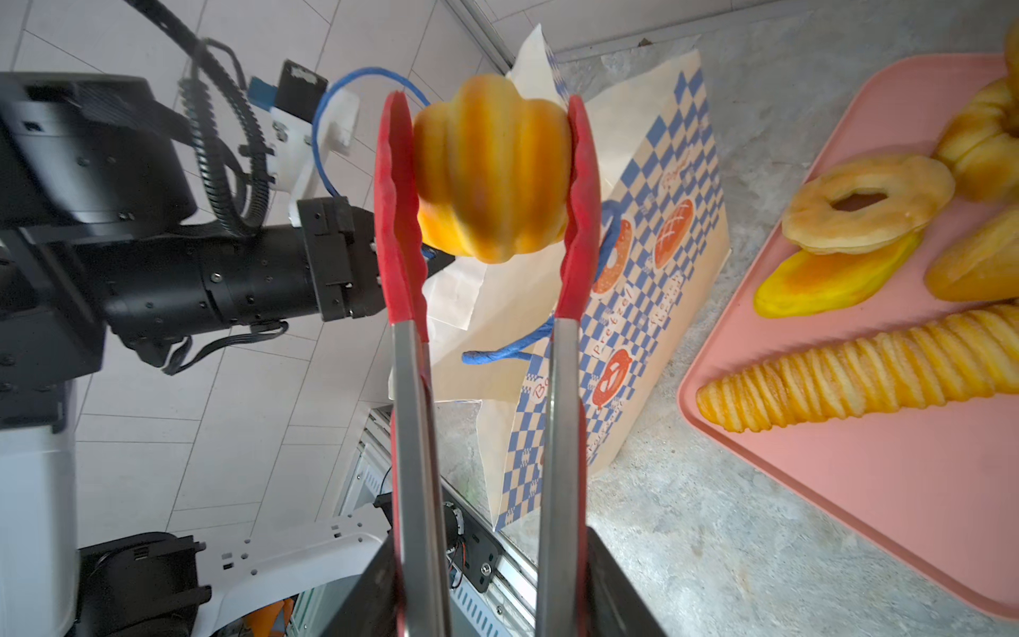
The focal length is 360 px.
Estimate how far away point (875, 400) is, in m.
0.294
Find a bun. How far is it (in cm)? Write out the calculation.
Pixel: (492, 170)
Edges: (415, 171), (571, 166)
Size in the image = √((571 − 415)² + (171 − 166)²) = 156 px
Real size ≈ 5.0 cm
Distance from the camera = focal length × real size ÷ size in the image = 360 × 5.0 ÷ 156 = 11.5 cm
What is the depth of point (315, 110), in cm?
22.8
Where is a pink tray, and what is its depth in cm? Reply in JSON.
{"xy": [861, 474], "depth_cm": 30.9}
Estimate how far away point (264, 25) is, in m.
0.484
